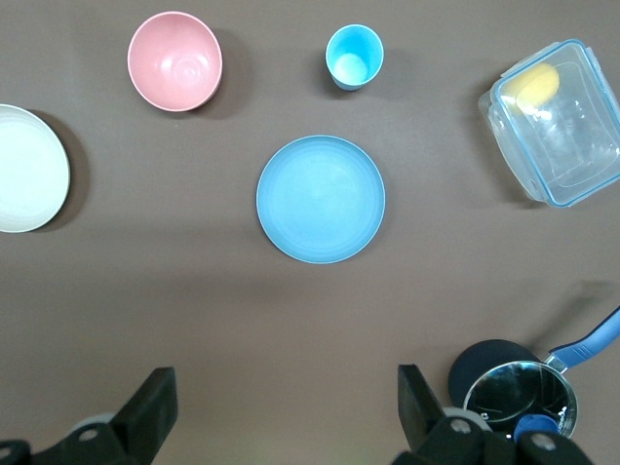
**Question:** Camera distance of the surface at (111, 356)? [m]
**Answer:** It's roughly 0.654 meters from the lens.

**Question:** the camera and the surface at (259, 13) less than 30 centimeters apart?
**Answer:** No

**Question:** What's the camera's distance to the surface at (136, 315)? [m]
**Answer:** The depth is 0.642 meters.

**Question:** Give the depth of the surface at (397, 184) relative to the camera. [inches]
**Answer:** It's 23.4 inches away.

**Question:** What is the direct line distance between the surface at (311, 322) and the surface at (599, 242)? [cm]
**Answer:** approx 47.9 centimeters

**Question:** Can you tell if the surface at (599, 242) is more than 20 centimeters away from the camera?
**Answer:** Yes

